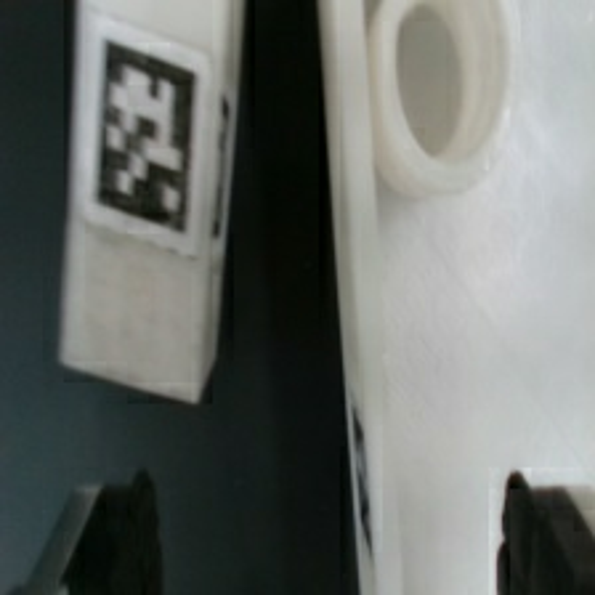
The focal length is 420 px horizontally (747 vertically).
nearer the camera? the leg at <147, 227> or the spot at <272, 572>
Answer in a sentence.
It's the leg at <147, 227>.
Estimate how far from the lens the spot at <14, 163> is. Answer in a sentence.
It's about 11.4 cm away.
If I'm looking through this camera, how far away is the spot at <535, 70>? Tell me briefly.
Estimated at 12.1 cm.
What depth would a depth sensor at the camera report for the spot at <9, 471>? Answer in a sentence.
That's 12.0 cm.
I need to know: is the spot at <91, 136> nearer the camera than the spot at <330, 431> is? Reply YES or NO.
YES
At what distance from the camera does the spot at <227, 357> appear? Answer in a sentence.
I'd estimate 12.2 cm.
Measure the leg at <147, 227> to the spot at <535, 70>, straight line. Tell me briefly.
Best guess: 10.8 cm.
